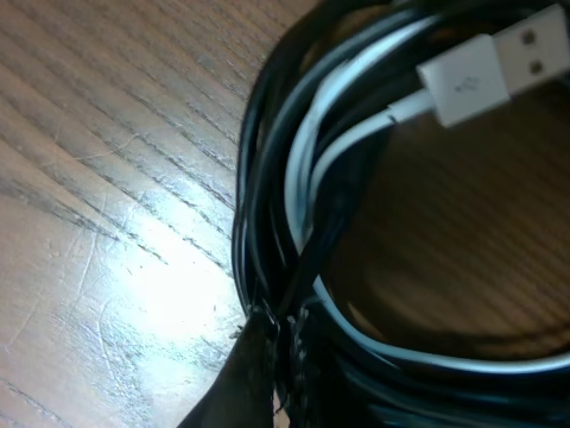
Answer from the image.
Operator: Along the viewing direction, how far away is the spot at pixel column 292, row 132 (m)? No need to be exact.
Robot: 0.10 m.
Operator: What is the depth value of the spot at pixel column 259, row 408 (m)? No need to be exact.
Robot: 0.06 m, roughly.
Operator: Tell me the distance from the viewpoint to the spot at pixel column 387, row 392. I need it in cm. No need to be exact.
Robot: Around 12 cm.
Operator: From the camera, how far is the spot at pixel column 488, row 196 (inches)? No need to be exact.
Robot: That's 4 in.
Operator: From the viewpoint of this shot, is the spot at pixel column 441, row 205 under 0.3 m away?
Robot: Yep
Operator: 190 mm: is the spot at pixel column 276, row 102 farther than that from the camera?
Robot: Nope
